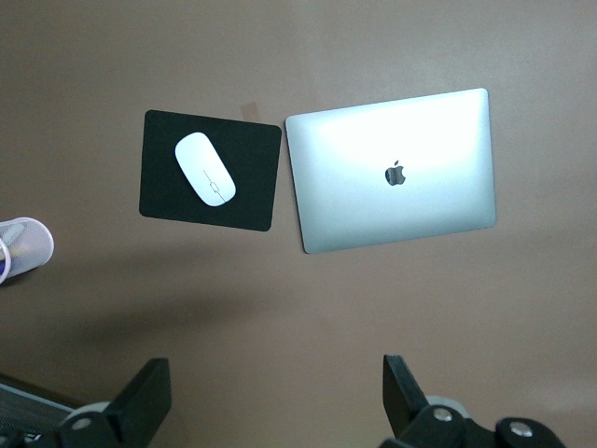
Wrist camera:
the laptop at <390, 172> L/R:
right
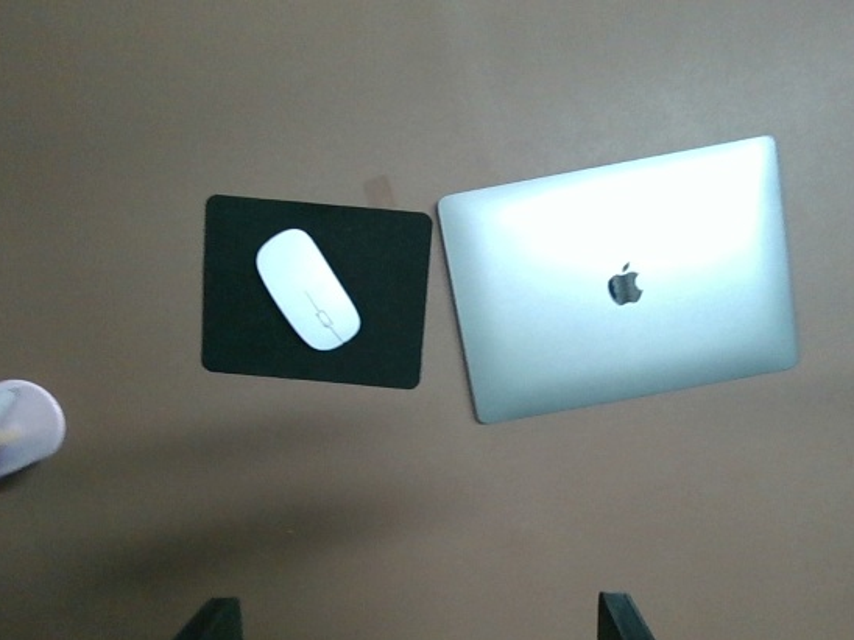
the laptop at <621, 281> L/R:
right
